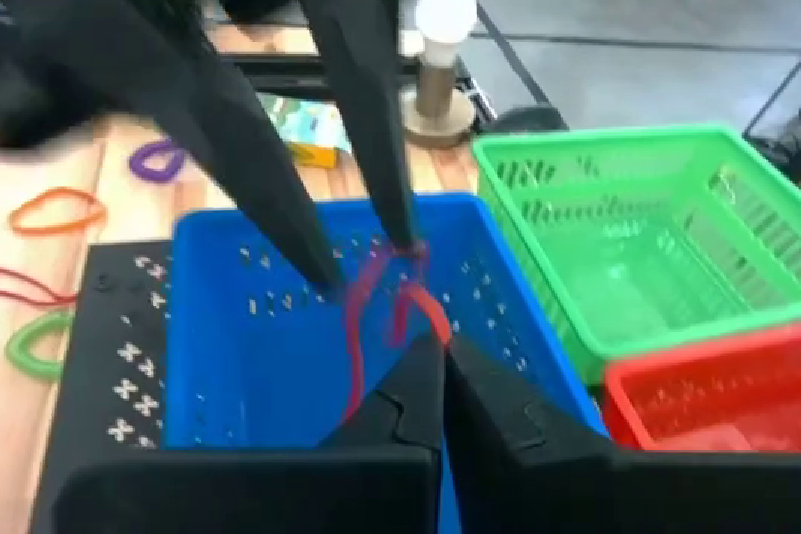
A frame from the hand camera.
Tell me if the red basket at (776, 389) is further right than the fingers. Yes or no?
yes
For a straight-on approach to the blue basket at (260, 371), what lateral and vertical repositioning does the gripper need first in centimetres? Round it.
7 left; 5 down
how far sideways is the green basket at (677, 248) from the tool tip
Report lengths in centimetres. Round it.
15 right
